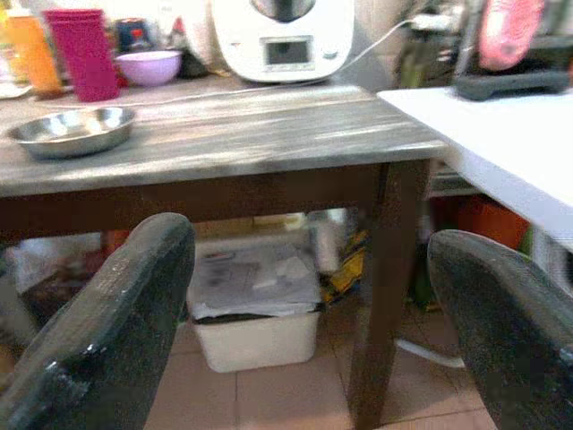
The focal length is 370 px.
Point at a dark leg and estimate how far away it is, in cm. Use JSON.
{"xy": [395, 214], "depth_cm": 51.1}
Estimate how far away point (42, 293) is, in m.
1.043
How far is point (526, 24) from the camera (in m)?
0.675
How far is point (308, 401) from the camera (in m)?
0.902
